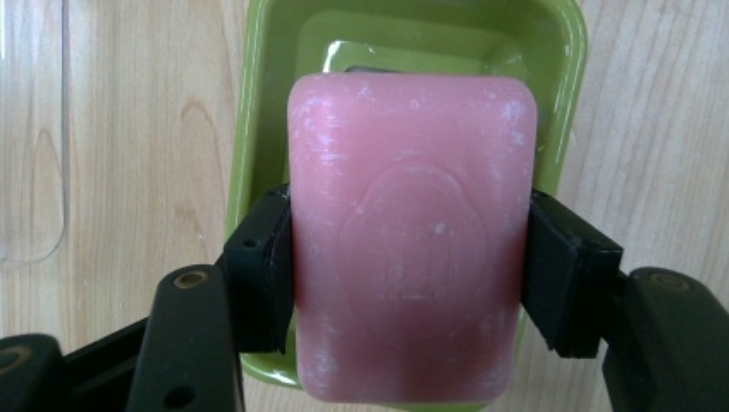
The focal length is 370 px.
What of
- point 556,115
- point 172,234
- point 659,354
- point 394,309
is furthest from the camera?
point 172,234

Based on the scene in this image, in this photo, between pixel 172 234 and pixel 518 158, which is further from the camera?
pixel 172 234

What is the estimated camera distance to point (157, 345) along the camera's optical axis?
0.174 ft

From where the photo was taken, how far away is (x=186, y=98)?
0.143 m

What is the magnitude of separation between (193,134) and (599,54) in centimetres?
15.0

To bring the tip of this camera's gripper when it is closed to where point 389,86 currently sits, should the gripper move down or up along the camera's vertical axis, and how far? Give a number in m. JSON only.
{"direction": "up", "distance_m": 0.030}

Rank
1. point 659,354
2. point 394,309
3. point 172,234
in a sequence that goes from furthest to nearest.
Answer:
point 172,234
point 394,309
point 659,354

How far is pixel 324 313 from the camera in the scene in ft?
0.257

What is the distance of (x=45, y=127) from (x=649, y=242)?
9.30 inches

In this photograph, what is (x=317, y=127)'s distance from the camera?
0.072 meters

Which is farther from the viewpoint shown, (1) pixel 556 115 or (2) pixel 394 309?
(1) pixel 556 115

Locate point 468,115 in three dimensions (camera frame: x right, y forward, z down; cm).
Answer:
(2.0, 7.0, -1.7)

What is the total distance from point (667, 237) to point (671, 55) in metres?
0.063

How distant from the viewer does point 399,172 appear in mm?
72

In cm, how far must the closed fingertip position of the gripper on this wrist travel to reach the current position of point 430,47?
6.0

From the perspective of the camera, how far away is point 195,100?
0.142 m

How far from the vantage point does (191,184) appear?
0.483ft

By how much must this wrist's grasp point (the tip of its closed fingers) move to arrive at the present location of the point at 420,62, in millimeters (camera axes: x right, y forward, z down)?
(9, 10, -55)

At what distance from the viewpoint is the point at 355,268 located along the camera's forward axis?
0.246ft

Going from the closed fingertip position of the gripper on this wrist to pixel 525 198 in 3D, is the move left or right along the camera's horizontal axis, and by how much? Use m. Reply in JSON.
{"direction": "right", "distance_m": 0.023}

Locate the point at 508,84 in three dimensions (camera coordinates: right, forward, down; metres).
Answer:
(0.028, 0.072, -0.023)

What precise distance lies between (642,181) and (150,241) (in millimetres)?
189

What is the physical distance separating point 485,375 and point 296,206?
0.055 metres

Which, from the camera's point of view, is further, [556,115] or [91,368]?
[556,115]

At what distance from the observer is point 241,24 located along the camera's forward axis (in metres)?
0.137

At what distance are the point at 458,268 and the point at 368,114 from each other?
35 millimetres

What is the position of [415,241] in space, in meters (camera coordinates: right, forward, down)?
(0.010, 0.073, 0.007)
